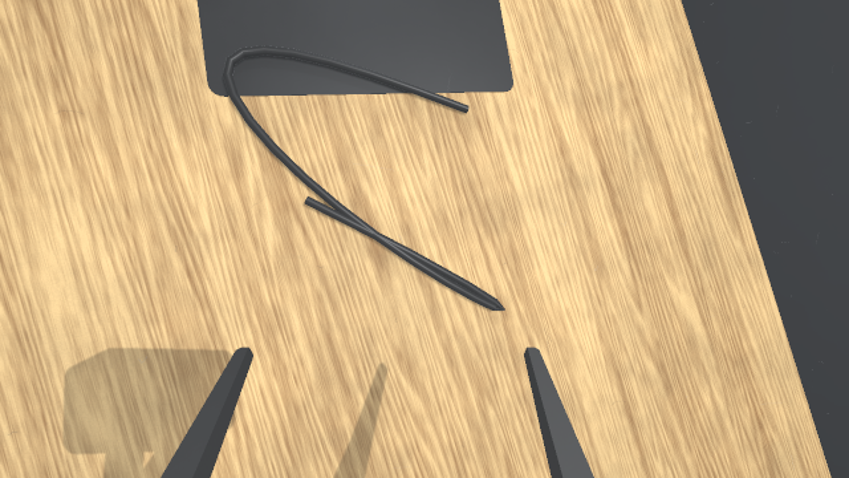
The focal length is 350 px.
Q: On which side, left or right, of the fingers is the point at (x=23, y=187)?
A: left
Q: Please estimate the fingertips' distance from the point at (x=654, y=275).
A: about 28.7 centimetres
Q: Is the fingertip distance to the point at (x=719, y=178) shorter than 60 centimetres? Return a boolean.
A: true
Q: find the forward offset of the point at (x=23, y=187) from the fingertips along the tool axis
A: about 10.2 centimetres
